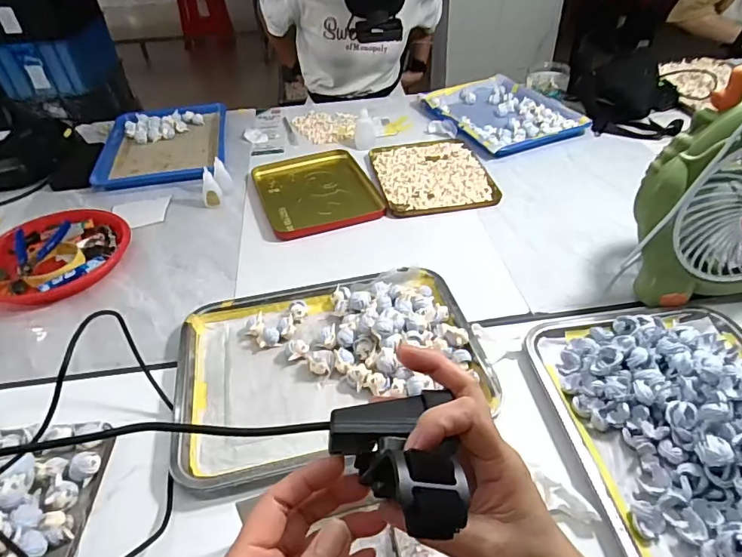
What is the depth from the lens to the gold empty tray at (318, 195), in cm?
90.4
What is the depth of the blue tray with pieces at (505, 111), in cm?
108.1
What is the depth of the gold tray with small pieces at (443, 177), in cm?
91.8
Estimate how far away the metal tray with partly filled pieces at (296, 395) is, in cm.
56.9
